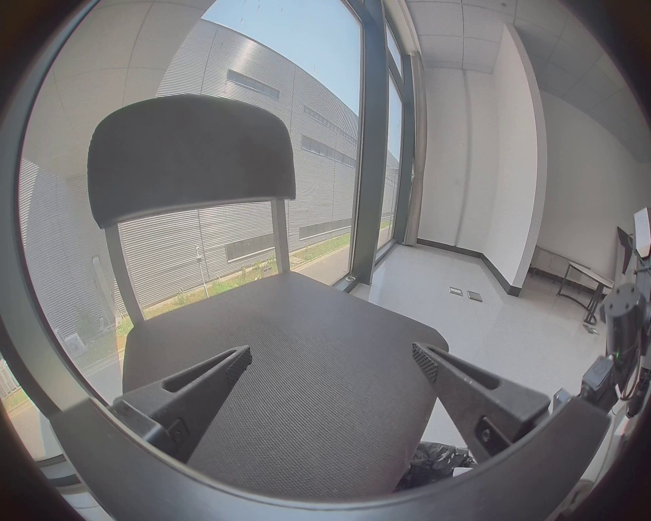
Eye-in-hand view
> From the camera, how far is the point at column 481, row 245?
2069 mm
> From the camera, how far is the point at column 325, row 370?
172 mm
> From the camera, how far is the point at column 255, row 162?
295 mm
> From the camera, how far is the point at column 432, row 321?
898 mm
> From the camera, how far is the point at column 428, row 227?
2425 mm
> From the camera, how far is the point at column 394, row 158?
1847 mm
> Let me know the depth of the point at column 185, row 355.
164 mm
> Can you estimate how far the point at column 325, row 370 is from the point at column 255, row 162?
355 mm
